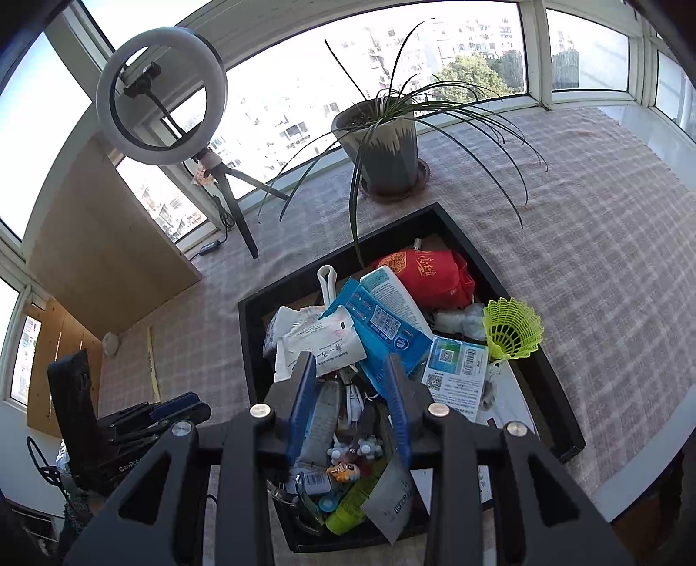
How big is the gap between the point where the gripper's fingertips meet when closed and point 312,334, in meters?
0.147

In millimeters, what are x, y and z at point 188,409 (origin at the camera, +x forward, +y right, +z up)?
(198, -148, -110)

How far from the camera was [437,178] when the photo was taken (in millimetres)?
430

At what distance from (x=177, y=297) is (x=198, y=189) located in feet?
0.835

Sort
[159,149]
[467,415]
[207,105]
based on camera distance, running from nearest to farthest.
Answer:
[467,415]
[207,105]
[159,149]

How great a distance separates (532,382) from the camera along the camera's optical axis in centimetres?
22.3

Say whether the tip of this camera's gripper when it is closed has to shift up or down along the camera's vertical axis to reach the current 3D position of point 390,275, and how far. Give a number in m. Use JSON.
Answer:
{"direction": "up", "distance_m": 0.052}

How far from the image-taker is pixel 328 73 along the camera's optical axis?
0.400 metres

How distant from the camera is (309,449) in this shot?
228mm

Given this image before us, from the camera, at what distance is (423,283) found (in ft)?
0.879

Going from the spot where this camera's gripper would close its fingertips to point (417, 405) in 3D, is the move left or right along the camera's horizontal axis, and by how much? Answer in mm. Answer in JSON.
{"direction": "right", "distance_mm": 22}

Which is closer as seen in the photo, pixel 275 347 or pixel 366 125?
pixel 275 347

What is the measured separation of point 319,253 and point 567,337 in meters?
0.386

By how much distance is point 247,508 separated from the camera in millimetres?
41

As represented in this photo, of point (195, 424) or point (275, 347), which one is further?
point (275, 347)

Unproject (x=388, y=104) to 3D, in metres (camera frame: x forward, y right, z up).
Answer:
(0.340, 0.063, 0.288)

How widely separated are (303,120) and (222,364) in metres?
0.501

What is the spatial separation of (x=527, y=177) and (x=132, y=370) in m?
0.961

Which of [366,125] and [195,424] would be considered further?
[366,125]

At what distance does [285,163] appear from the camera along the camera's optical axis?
554mm

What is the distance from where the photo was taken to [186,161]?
0.439 m

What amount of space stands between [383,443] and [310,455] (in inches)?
2.83

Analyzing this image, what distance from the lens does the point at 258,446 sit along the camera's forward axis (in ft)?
0.208

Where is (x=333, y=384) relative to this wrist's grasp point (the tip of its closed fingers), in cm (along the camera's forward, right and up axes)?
(12.5, -1.6, -5.6)

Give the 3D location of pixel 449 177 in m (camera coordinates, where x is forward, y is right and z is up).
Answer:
(0.422, 0.179, 0.200)

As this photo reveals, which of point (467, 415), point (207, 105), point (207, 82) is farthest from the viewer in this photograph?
point (207, 105)

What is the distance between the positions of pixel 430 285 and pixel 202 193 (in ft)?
1.668
